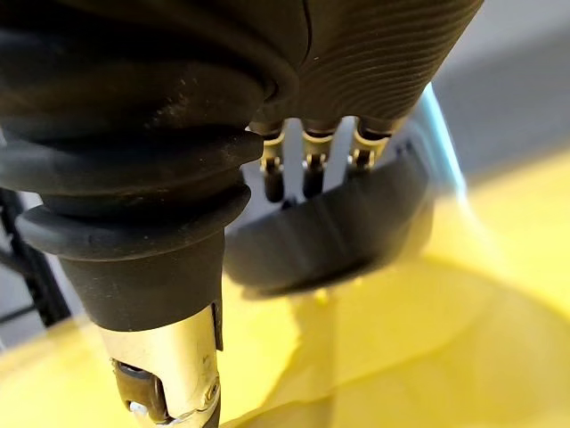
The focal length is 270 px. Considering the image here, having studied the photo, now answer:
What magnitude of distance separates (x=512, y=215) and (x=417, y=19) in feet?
0.535

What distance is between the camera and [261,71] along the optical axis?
0.054 m

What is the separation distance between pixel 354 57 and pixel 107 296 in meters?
0.075

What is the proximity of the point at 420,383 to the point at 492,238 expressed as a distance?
10.1 cm

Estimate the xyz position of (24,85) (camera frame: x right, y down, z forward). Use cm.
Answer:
(-3.3, -1.8, 3.3)

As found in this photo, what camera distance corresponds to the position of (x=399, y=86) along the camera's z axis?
77 millimetres

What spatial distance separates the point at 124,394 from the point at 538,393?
4.99 inches

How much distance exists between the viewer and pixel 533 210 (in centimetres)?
16.1

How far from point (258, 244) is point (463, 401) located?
106mm

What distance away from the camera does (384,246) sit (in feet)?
0.529

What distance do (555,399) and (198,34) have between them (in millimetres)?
139

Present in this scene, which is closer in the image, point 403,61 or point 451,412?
point 403,61

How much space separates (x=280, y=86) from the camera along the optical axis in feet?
0.205

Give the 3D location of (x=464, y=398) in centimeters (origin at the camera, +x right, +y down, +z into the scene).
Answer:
(6.7, 6.1, 9.7)

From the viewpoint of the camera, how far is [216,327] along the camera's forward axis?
6.7 cm

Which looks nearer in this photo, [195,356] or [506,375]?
[195,356]

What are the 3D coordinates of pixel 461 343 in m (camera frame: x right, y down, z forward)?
(0.077, 0.049, 0.115)

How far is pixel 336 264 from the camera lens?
0.165 m

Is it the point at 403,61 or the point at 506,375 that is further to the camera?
the point at 506,375

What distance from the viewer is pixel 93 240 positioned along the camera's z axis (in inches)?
1.87

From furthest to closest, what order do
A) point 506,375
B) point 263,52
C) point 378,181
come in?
1. point 378,181
2. point 506,375
3. point 263,52

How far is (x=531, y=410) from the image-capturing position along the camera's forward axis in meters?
0.085

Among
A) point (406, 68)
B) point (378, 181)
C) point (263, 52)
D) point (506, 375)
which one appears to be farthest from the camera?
point (378, 181)
